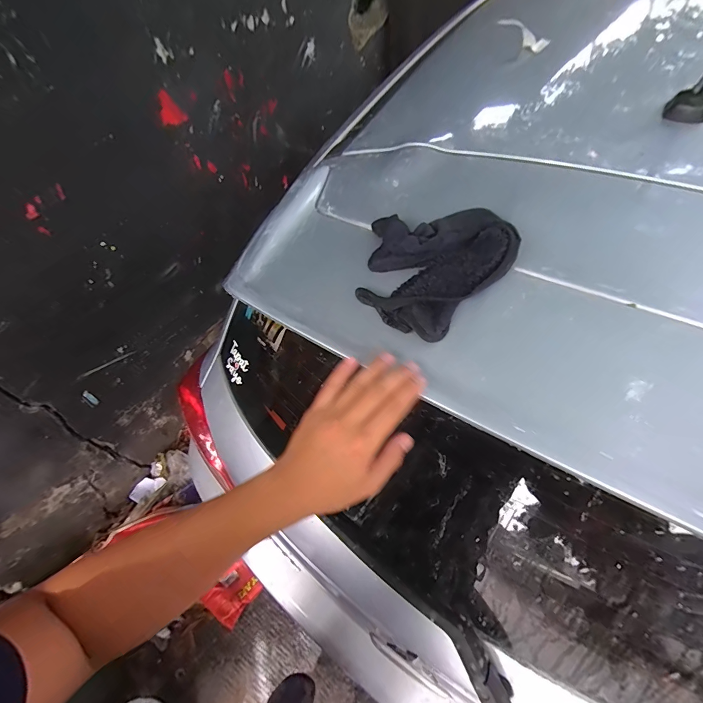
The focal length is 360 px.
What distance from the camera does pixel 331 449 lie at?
0.33 meters

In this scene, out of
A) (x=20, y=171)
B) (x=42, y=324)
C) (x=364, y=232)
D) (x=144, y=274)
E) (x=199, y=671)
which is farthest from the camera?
(x=199, y=671)

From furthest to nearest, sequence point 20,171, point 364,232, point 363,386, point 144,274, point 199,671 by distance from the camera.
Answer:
point 199,671
point 144,274
point 20,171
point 364,232
point 363,386

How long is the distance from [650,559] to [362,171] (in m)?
0.62

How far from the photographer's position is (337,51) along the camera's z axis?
144.0 centimetres

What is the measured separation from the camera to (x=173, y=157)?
41.50 inches

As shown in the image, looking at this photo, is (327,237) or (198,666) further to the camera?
(198,666)

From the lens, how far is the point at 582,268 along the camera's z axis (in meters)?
0.39

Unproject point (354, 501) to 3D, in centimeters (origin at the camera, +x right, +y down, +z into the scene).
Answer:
(0.3, 14.5, 35.0)

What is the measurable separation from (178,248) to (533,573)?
4.266 ft

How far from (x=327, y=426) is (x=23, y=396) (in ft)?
3.65

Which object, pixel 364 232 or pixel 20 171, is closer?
pixel 364 232

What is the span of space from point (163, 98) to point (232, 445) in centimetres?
92.3

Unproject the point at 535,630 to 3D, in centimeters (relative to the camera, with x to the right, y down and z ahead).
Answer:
(23.8, 36.2, 46.8)

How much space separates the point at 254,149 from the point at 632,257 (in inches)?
51.71

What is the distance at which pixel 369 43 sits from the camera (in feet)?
5.31

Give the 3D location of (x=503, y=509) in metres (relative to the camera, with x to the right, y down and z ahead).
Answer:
(0.191, 0.200, 0.456)

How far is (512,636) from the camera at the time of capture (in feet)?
1.59

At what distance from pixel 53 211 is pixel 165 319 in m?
0.51

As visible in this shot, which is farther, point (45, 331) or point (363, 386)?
point (45, 331)

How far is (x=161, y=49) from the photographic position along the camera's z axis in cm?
89.6

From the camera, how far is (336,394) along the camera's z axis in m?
0.36

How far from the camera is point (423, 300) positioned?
0.39 m
